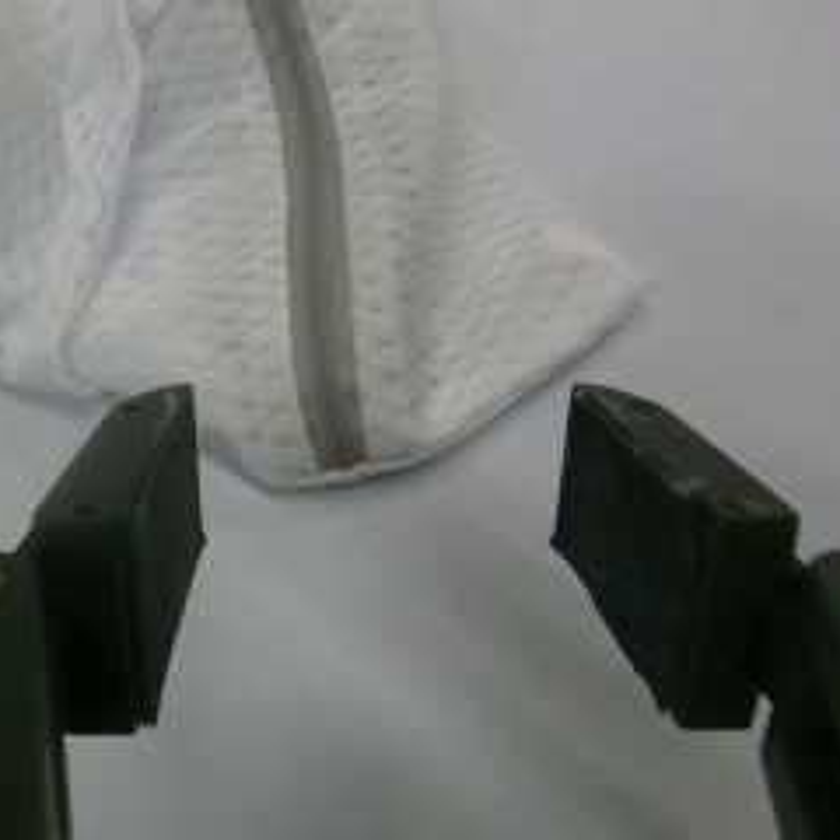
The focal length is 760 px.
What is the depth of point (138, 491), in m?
0.075
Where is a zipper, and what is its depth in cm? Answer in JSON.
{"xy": [320, 327], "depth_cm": 14.9}
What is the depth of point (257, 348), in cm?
15.2
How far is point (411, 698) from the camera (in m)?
0.129
